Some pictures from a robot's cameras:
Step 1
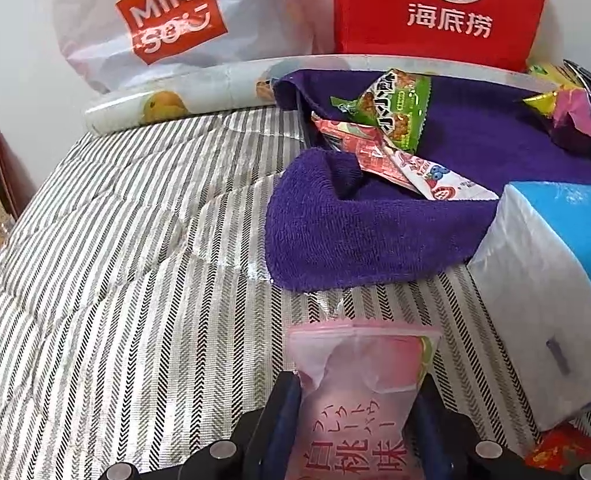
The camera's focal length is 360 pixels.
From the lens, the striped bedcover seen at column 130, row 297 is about 16.2 cm away.
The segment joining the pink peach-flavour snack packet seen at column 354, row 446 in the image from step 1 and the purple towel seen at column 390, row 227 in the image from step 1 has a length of 8.4 cm.
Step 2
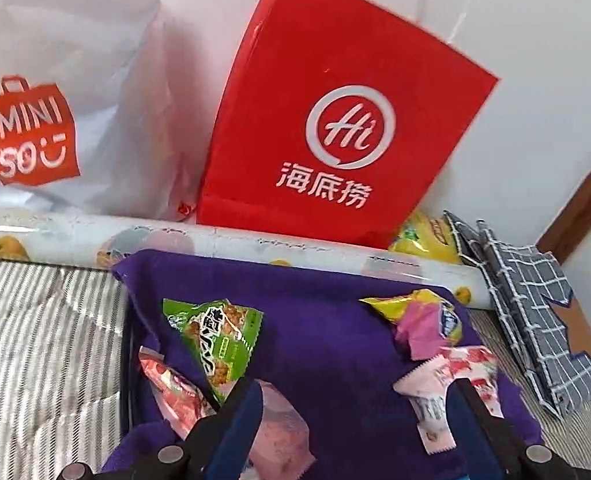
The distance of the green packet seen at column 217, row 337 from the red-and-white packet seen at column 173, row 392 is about 4.4 cm.
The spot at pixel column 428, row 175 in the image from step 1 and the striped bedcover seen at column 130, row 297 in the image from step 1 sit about 16.4 cm from each other.
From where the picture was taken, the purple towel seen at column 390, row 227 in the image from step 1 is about 13.7 cm away.
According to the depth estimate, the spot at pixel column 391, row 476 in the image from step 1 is 8.6 cm from the camera.
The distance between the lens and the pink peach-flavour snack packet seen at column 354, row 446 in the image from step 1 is 9.0 cm.
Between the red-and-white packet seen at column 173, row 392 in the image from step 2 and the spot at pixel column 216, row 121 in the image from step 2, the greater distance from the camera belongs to the spot at pixel column 216, row 121 in the image from step 2.
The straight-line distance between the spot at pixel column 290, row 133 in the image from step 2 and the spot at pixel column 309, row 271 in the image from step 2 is 12.6 cm.
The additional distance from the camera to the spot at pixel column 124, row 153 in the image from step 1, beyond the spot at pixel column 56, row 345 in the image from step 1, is 13.8 cm.
